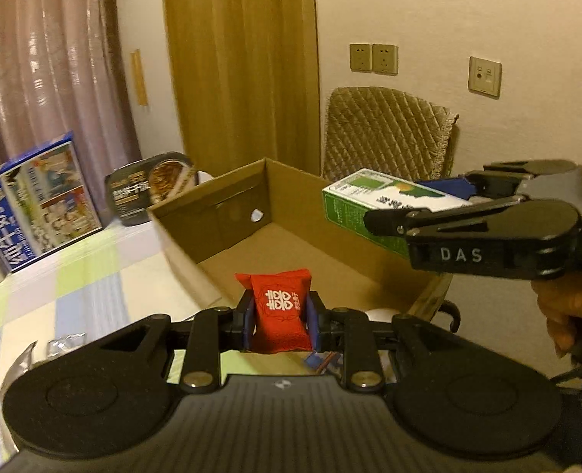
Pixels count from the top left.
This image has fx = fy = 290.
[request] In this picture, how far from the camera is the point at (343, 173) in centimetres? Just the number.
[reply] 89.1
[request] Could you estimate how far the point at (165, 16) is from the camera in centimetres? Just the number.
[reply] 49.0
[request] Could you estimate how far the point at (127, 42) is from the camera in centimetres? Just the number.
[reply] 85.0
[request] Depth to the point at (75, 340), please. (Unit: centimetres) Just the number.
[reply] 30.3
